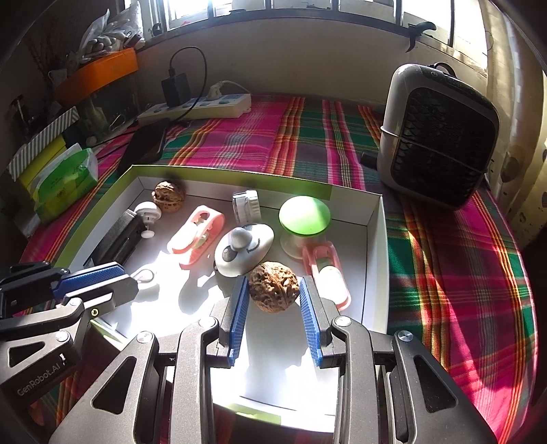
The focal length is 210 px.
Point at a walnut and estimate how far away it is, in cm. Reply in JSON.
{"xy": [274, 289], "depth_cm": 11.0}
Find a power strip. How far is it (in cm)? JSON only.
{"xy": [232, 105], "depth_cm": 30.5}
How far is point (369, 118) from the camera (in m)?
0.32
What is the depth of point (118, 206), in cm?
17.7
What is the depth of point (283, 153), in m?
0.24
